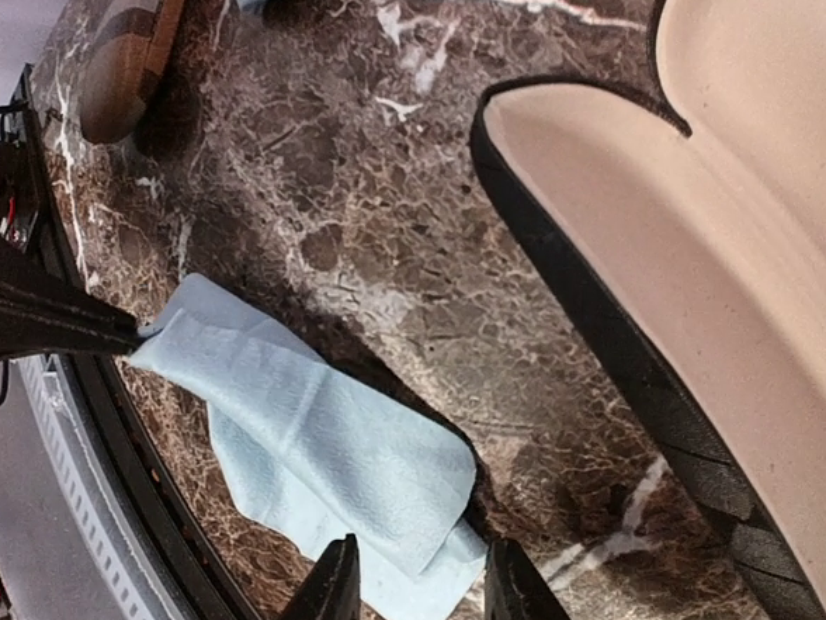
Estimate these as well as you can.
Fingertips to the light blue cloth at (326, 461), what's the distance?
Estimated at 4.4 cm.
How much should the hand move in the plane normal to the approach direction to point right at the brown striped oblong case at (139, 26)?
To center the brown striped oblong case at (139, 26) on the tool axis, the gripper moves 13.8 cm to the left and 13.8 cm up.
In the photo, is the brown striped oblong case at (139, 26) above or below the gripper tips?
In the photo, the brown striped oblong case at (139, 26) is above the gripper tips.
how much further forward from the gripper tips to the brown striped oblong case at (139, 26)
The brown striped oblong case at (139, 26) is 15.8 cm ahead.
